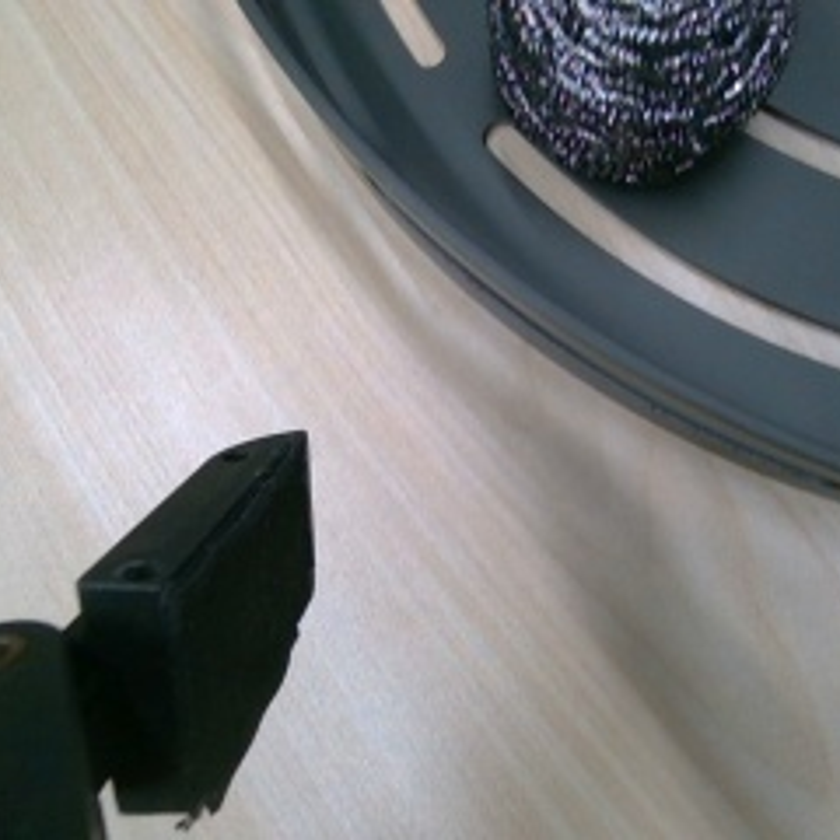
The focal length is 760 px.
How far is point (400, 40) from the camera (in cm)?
18.0
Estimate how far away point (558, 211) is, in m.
0.174
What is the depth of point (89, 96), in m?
0.188
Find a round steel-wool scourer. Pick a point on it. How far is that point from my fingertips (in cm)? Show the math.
Where the fingertips would meet: pixel (569, 463), depth ≈ 11.2 cm
Round steel-wool scourer: pixel (631, 78), depth ≈ 13.8 cm
Forward = object depth - fingertip depth = 13.8 - 11.2 = 2.6 cm
Right of the fingertips ≈ 1.3 cm
Down from the fingertips ≈ -6.9 cm
Straight-line distance = √(forward² + right² + down²) = √(2.6² + 1.3² + (-6.9)²) = 7.5 cm
